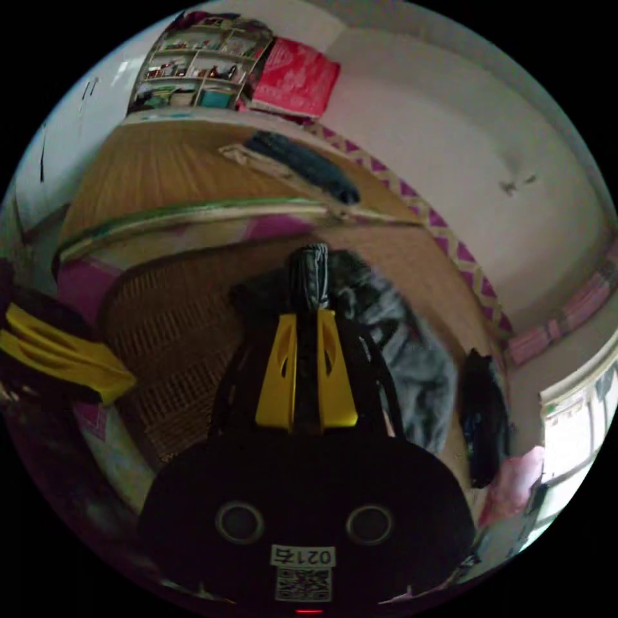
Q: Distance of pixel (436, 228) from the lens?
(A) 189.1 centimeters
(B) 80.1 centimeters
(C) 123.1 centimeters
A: (A)
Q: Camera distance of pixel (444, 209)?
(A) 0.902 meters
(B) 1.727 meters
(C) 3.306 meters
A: (B)
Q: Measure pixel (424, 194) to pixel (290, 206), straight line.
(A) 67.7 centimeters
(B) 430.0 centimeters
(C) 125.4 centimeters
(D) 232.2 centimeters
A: (D)
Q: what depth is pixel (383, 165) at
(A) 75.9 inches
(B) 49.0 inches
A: (A)
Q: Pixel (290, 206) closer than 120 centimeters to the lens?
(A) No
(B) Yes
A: (B)
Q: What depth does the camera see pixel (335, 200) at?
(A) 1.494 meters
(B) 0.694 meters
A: (B)
